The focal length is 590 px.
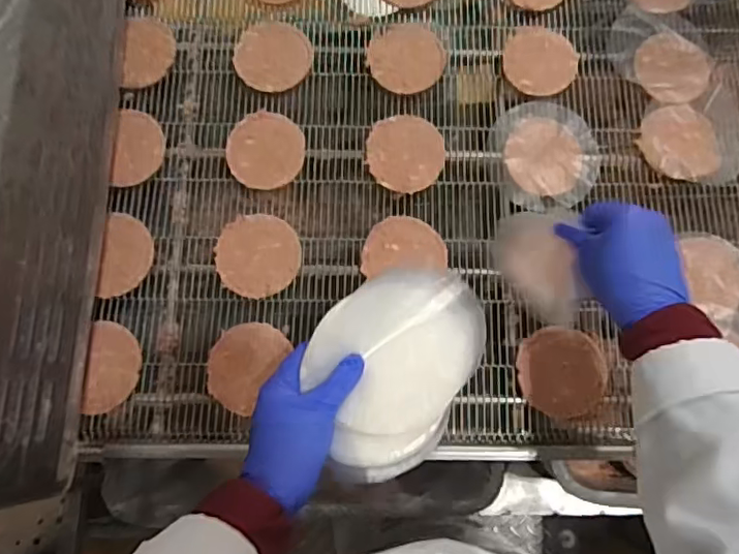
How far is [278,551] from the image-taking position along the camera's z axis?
0.428 metres

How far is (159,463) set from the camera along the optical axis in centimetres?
86.7

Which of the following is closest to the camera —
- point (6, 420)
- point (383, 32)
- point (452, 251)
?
point (6, 420)

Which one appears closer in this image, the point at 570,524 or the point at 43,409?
the point at 43,409

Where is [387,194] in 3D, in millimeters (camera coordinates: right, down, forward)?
(19, -87, 621)

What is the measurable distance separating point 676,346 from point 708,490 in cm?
9.0

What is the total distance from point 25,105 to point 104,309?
0.209 m

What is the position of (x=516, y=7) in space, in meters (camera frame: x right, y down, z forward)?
(0.170, -0.312, 0.669)

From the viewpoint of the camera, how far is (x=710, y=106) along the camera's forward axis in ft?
2.069

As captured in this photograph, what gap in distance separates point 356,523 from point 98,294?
428mm

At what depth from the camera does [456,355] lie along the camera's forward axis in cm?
47.5

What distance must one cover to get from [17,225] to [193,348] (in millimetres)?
205

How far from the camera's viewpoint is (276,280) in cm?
60.0

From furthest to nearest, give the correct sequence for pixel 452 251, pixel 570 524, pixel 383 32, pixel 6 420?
pixel 570 524
pixel 383 32
pixel 452 251
pixel 6 420

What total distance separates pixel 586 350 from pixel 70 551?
0.733 meters

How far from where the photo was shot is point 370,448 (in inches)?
18.31

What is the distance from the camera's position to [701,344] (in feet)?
1.287

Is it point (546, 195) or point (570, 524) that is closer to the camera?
point (546, 195)

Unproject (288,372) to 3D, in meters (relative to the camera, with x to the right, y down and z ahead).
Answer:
(-0.065, 0.078, 0.490)

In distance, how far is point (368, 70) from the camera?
0.655 m

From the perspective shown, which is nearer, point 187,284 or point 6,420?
point 6,420

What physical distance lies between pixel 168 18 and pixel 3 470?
0.493 metres

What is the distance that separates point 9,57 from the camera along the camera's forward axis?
44.4cm
